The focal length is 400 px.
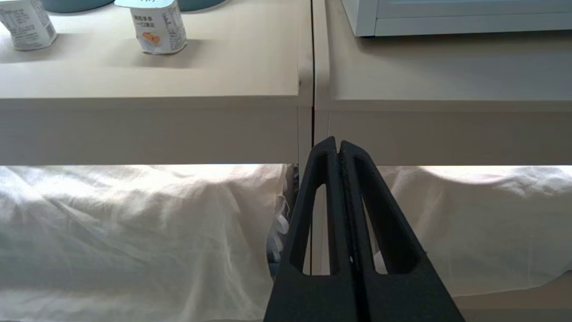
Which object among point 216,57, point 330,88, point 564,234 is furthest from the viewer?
point 564,234

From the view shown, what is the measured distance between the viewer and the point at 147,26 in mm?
448

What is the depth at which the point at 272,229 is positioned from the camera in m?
0.747

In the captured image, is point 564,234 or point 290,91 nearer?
point 290,91

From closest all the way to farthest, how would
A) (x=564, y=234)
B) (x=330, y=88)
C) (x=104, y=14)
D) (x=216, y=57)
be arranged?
(x=330, y=88)
(x=216, y=57)
(x=104, y=14)
(x=564, y=234)

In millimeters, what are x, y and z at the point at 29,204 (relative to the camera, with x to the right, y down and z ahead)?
(-466, 79, 753)

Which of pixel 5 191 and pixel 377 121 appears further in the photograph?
pixel 5 191

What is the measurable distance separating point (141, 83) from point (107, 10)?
20.5 centimetres

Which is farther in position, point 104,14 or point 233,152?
point 104,14

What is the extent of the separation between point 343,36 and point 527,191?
1.402ft

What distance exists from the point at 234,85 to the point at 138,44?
0.504 ft

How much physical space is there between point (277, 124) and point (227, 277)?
1.342ft

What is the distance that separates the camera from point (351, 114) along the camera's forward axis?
418 mm

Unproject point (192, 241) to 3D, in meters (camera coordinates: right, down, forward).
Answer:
(-0.168, 0.146, 0.736)

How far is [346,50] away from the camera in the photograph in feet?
1.535

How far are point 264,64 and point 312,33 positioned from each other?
0.065 meters

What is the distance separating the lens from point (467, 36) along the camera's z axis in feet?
1.578

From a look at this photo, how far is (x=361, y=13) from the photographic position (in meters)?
0.441

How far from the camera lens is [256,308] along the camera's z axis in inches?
29.73

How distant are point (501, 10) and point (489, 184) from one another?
0.312m

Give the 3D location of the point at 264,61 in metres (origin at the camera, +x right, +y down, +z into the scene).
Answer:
(-0.024, -0.110, 0.452)

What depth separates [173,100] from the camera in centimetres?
41.5

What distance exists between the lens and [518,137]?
1.420 feet
